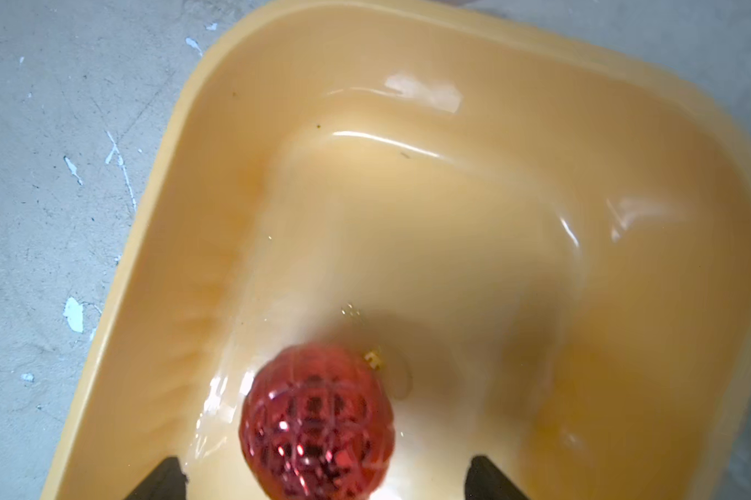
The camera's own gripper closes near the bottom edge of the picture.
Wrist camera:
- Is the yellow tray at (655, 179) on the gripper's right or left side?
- Right.
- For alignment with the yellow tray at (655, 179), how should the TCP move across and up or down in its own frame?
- Right by 96 mm / up by 61 mm.
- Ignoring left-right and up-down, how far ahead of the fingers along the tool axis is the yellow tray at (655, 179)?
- 46 mm.
